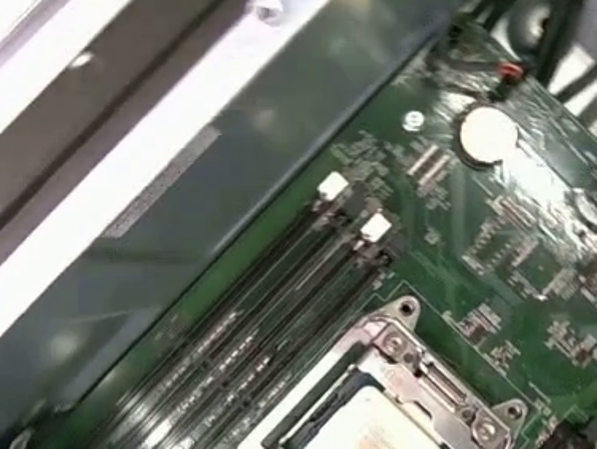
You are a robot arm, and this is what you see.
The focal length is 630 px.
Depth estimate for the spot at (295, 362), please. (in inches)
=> ~9.0 inches
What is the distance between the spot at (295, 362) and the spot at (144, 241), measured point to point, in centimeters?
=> ~9.7 centimeters
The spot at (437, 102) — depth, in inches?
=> ~9.3 inches
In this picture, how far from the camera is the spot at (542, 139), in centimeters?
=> ~23.2 centimeters
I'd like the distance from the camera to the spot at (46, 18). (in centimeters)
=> ~27.0 centimeters
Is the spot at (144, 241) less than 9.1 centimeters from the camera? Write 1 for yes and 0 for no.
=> 0
